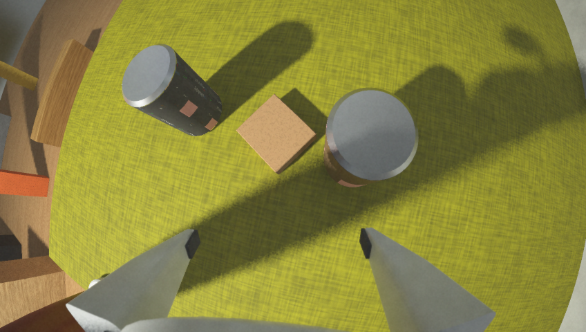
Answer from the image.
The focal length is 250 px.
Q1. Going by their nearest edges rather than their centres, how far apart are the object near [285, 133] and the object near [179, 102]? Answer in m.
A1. about 0.04 meters

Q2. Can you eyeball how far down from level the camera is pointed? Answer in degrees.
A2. about 81 degrees

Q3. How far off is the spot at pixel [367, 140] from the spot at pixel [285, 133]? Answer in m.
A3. about 0.12 meters

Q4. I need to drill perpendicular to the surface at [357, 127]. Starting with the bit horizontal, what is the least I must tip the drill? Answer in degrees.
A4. about 90 degrees

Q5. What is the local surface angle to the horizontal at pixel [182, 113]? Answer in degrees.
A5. about 90 degrees

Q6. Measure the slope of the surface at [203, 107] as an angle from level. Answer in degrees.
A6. about 90 degrees

